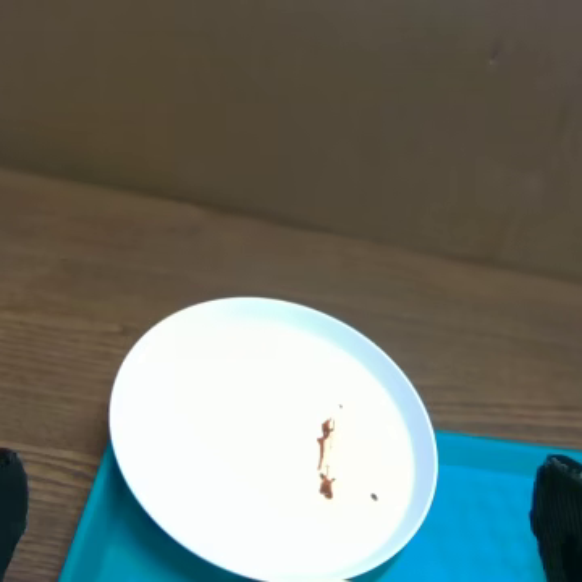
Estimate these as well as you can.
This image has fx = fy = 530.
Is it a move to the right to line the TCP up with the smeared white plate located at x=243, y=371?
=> No
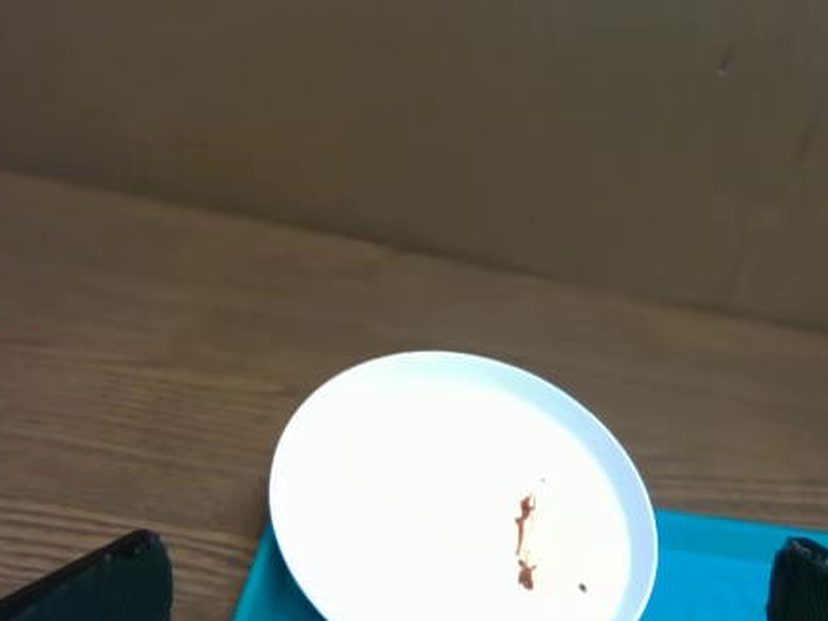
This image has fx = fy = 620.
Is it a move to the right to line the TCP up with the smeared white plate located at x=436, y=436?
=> No
